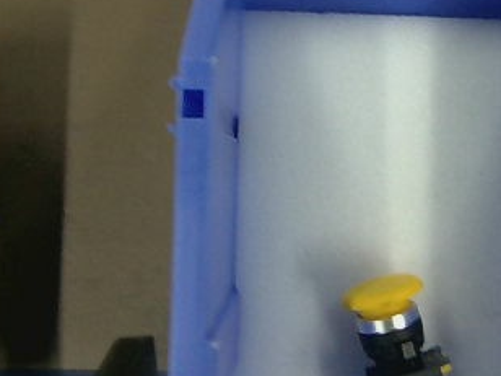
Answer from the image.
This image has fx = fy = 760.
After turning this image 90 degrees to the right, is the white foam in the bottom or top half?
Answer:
bottom
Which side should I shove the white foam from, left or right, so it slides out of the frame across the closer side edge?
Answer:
left
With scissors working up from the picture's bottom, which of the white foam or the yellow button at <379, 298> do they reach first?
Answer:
the yellow button
